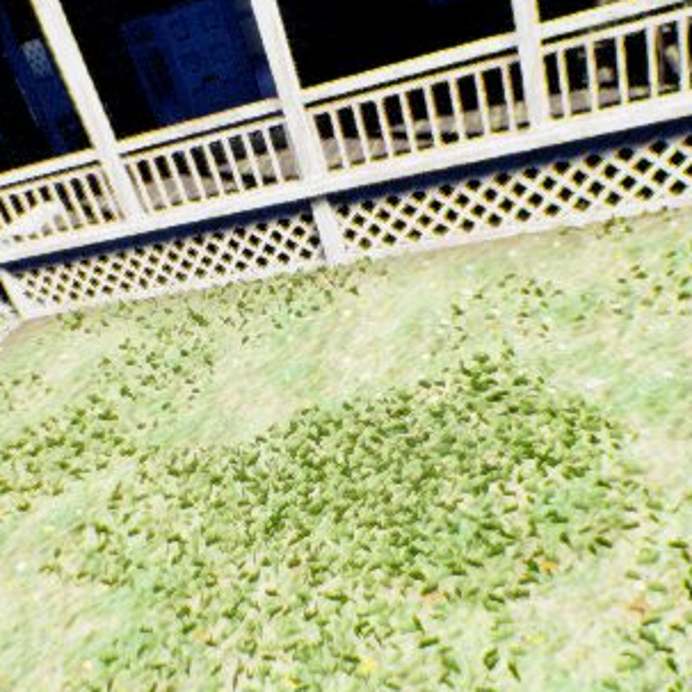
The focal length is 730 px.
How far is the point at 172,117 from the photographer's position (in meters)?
17.0

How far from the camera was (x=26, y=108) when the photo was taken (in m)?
14.2

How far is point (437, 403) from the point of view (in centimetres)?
590

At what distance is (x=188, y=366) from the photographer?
7836 millimetres

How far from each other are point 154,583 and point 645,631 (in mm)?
3057

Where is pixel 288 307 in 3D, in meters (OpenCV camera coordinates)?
(-0.69, -0.43, 8.40)

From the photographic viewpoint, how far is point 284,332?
7.95 metres

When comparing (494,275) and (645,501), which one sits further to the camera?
(494,275)

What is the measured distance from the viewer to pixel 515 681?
12.5 ft

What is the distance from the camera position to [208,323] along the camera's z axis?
341 inches

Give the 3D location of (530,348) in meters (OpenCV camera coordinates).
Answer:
(1.52, 0.03, 6.37)

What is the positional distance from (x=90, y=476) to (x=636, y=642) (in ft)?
15.2

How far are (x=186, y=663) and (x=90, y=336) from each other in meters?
5.91

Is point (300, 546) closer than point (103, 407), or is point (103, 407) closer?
point (300, 546)

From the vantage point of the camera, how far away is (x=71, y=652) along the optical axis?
464 centimetres

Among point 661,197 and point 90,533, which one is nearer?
point 90,533

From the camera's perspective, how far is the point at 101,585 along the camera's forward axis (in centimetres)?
513

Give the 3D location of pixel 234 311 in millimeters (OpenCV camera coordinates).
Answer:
(-1394, -403, 8790)

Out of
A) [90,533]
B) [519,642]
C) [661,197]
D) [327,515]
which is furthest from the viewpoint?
[661,197]

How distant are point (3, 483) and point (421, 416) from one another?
403 centimetres

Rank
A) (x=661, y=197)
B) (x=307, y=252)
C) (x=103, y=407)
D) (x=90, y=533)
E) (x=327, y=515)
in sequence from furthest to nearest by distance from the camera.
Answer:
(x=307, y=252), (x=661, y=197), (x=103, y=407), (x=90, y=533), (x=327, y=515)

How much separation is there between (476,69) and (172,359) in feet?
14.5

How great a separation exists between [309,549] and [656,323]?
346cm
